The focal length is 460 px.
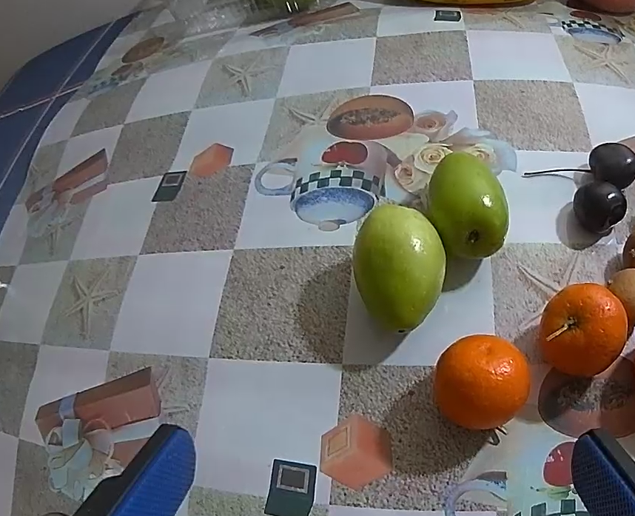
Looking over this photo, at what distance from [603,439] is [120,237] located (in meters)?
0.282

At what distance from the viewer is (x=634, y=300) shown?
0.153 metres

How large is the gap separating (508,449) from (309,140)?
0.205m

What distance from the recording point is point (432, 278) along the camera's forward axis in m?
0.177

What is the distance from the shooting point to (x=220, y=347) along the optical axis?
0.710ft

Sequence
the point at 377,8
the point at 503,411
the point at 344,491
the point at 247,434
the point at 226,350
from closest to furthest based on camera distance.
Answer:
the point at 503,411 < the point at 344,491 < the point at 247,434 < the point at 226,350 < the point at 377,8

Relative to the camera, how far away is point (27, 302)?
0.277 m

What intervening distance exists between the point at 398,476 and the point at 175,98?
0.312m

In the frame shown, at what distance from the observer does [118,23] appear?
50.7cm

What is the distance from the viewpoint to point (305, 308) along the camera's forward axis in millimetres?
216

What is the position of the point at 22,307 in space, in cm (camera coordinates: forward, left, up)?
(27.6, 21.4, -3.0)

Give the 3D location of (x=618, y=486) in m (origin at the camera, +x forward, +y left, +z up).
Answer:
(0.069, -0.061, -0.046)

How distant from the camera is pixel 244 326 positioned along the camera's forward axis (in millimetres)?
219

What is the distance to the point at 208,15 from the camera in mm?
416

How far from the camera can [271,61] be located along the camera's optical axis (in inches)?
13.02

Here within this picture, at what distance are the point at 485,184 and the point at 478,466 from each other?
11.9 centimetres

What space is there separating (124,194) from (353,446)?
0.230 meters

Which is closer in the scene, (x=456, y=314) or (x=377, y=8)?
(x=456, y=314)

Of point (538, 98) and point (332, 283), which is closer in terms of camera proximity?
point (332, 283)

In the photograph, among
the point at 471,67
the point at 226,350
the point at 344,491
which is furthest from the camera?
the point at 471,67

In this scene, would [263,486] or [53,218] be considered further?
[53,218]

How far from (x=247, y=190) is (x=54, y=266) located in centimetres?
15.4

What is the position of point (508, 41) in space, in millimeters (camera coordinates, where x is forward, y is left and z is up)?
(280, -131, 159)
